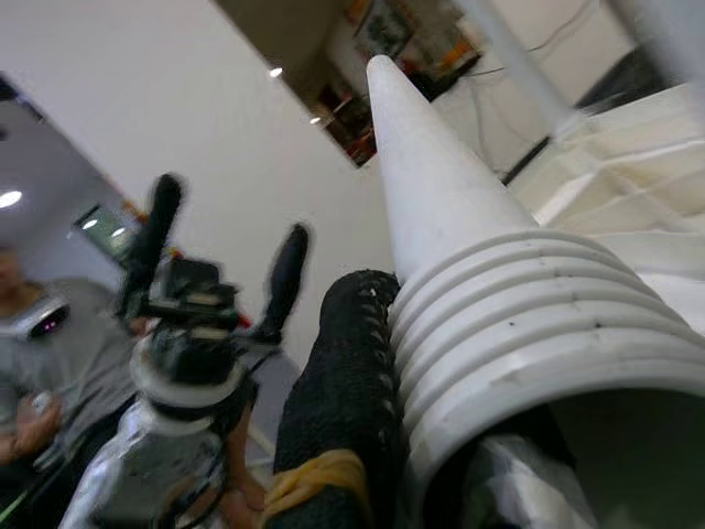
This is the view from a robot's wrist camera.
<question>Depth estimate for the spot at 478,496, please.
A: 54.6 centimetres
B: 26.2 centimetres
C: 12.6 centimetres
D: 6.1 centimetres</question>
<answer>D</answer>
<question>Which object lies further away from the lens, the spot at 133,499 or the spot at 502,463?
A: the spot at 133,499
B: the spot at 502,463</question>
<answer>A</answer>
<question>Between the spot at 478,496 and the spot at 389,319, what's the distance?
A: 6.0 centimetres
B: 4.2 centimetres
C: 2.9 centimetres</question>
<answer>C</answer>
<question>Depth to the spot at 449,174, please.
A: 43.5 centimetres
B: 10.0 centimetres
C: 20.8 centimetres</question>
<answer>B</answer>
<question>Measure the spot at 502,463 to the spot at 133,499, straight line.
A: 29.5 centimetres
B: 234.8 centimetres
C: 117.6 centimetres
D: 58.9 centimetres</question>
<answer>A</answer>
